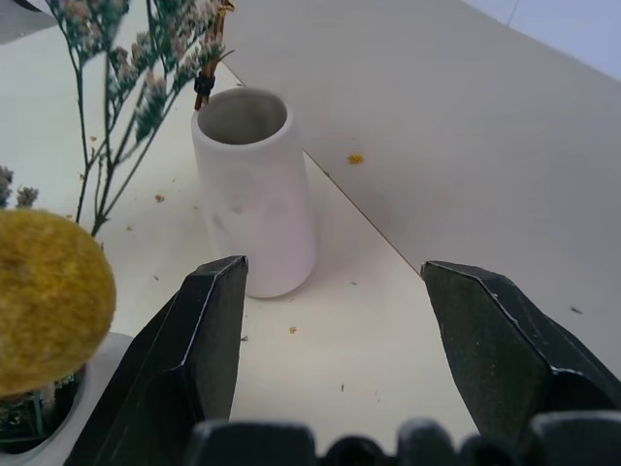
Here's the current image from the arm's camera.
1. Of the point at (335, 399) and the point at (160, 208), which has the smaller depth?
the point at (335, 399)
2. Of the point at (367, 140) and the point at (303, 255), which has the smaller depth?
the point at (303, 255)
3. Of the point at (185, 332) and the point at (212, 183), which has the smaller depth?
the point at (185, 332)
4. What's the z-distance of the point at (208, 208) from the camera?
Roughly 24.4 cm.
5. Judging from the image, how far is the point at (208, 208) from the point at (367, 140)?
Roughly 23.5 cm.
6. Roughly how far is the point at (212, 183) from the point at (335, 399) in the actual scene?
Best guess: 16.3 cm.
7. I need the actual distance from the point at (185, 332) to the point at (160, 208), not the on-screen one.
The distance is about 30.6 cm.
